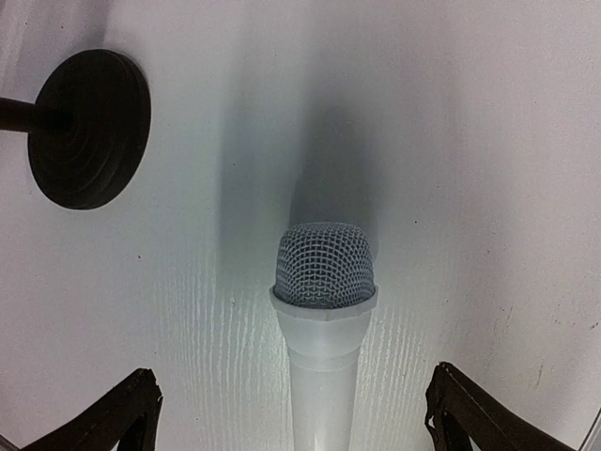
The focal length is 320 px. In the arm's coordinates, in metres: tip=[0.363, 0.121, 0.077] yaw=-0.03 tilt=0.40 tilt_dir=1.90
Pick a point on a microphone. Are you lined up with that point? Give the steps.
Microphone: pixel (324, 291)
Going straight down, the gripper lands at: (304, 343)
Gap right in the image ≈ 0.008 m
Gap up in the image ≈ 0.023 m
Image right, in the arm's axes = (cos(yaw), sin(yaw)) = (cos(-0.03), sin(-0.03)) = (1.000, -0.030)
Image up, in the arm's axes = (-sin(yaw), cos(yaw)) = (0.030, 1.000)
Move = gap right × image right + gap up × image up = 0.008 × (1.000, -0.030) + 0.023 × (0.030, 1.000) = (0.009, 0.023) m
Goal = tip + move = (0.363, 0.121) + (0.009, 0.023) = (0.372, 0.144) m
Distance to move = √(0.009² + 0.023²) = 0.025 m
Lined up (within 0.02 m)? 0.025 ≥ 0.02, so no
